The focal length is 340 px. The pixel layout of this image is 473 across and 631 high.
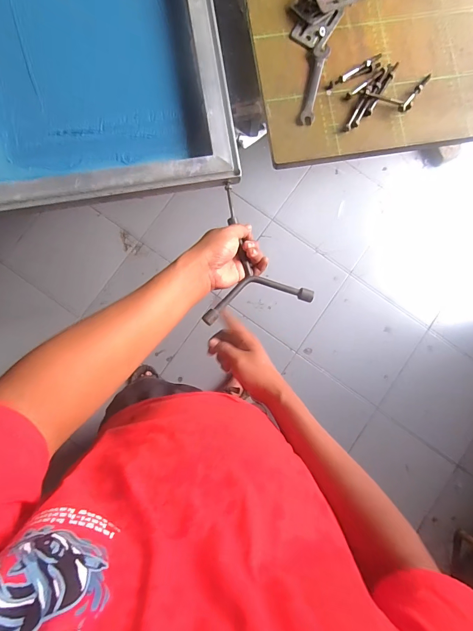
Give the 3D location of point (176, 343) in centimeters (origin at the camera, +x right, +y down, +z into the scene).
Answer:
(-24.8, 11.4, 139.5)

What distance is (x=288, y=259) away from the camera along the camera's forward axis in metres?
1.451

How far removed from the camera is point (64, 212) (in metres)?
1.362

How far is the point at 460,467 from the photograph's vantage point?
1366 mm

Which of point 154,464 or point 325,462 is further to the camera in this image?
point 325,462

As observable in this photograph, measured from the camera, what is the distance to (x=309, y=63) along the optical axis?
0.503 meters

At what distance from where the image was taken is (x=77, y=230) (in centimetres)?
140.3

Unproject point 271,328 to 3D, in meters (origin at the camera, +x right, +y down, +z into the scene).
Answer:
(0.146, 0.052, 1.419)

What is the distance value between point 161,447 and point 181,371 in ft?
3.641

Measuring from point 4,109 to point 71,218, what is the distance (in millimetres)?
968

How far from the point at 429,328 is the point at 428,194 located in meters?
0.586

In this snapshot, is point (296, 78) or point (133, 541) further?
point (296, 78)

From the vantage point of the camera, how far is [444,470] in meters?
1.388

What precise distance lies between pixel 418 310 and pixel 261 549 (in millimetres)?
1426

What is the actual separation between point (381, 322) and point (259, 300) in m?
0.526

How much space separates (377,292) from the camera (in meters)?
1.442

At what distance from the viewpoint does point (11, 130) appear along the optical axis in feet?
1.577

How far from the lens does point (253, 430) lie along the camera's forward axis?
1.187ft

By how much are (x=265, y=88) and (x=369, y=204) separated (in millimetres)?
1116

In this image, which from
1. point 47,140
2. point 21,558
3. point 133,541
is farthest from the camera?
point 47,140

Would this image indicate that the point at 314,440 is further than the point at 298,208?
No

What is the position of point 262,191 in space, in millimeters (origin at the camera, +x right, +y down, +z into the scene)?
(107, -509, 1393)

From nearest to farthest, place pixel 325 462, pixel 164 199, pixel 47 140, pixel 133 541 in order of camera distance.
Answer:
pixel 133 541, pixel 325 462, pixel 47 140, pixel 164 199
